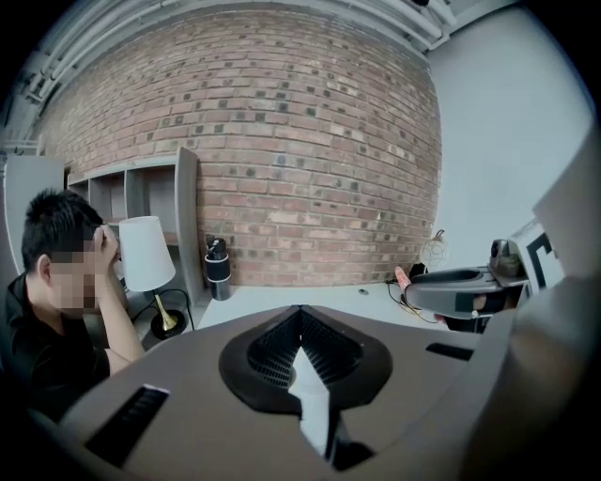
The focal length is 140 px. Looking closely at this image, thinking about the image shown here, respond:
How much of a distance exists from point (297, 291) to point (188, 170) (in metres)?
0.677

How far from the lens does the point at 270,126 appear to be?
0.470 metres

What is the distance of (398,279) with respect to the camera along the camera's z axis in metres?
0.154

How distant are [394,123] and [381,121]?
0.310 feet

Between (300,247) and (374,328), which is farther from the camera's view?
(300,247)

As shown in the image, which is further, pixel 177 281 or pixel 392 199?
pixel 392 199

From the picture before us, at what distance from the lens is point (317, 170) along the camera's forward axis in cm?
55.3

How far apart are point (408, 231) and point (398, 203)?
19.8 centimetres

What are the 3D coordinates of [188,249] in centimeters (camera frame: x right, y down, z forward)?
(-41.3, 4.1, 44.9)

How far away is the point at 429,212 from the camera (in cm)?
72.8

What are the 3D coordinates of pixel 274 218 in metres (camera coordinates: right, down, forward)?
(-0.103, -0.084, 0.580)

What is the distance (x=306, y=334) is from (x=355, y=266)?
0.699 metres

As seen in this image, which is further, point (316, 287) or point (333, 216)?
point (316, 287)

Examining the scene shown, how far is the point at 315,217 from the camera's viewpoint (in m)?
0.608

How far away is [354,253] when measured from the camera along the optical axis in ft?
2.282

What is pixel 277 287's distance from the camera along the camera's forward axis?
666mm

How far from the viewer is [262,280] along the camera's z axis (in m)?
0.650

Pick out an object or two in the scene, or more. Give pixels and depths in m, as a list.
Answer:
- shrimp [403,278]: 0.149 m
